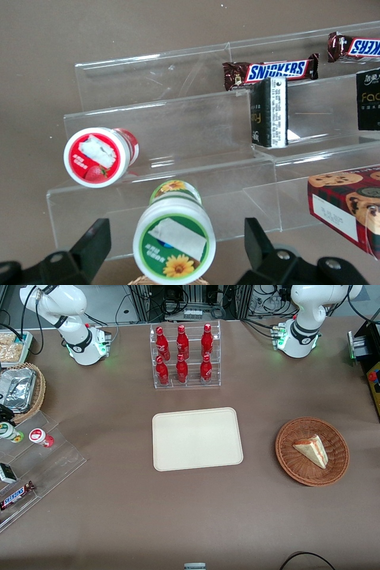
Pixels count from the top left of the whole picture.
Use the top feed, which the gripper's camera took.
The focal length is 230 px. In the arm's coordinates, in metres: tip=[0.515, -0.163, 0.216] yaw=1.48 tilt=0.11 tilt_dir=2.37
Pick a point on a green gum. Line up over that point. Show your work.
Green gum: pixel (174, 241)
Spot straight below the gripper: (178, 221)
Offset right in the picture ≈ -0.002 m
Offset up in the picture ≈ -0.009 m
Picture right, in the arm's axes = (cos(yaw), sin(yaw)) = (cos(1.48), sin(1.48)) = (0.091, 0.996)
Picture up, in the arm's axes = (-sin(yaw), cos(yaw)) = (-0.996, 0.091)
Move = offset right · picture right + offset up · picture up = -0.002 · (0.091, 0.996) + (-0.009) · (-0.996, 0.091) = (0.009, -0.003) m
New position = tip + move = (0.515, -0.163) + (0.009, -0.003) = (0.524, -0.166) m
Length of the move = √(0.009² + (-0.003)²) = 0.009 m
Already lined up (within 0.02 m)? 0.009 < 0.02, so yes
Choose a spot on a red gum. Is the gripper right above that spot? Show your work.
Red gum: pixel (100, 155)
Spot straight below the gripper: (178, 221)
Offset right in the picture ≈ -0.068 m
Offset up in the picture ≈ 0.041 m
Picture right, in the arm's axes = (cos(yaw), sin(yaw)) = (cos(1.48), sin(1.48)) = (0.091, 0.996)
Picture up, in the arm's axes = (-sin(yaw), cos(yaw)) = (-0.996, 0.091)
Move = offset right · picture right + offset up · picture up = -0.068 · (0.091, 0.996) + 0.041 · (-0.996, 0.091) = (-0.047, -0.064) m
New position = tip + move = (0.515, -0.163) + (-0.047, -0.064) = (0.468, -0.227) m
Length of the move = √((-0.047)² + (-0.064)²) = 0.079 m
Lined up (within 0.02 m)? 0.079 ≥ 0.02, so no
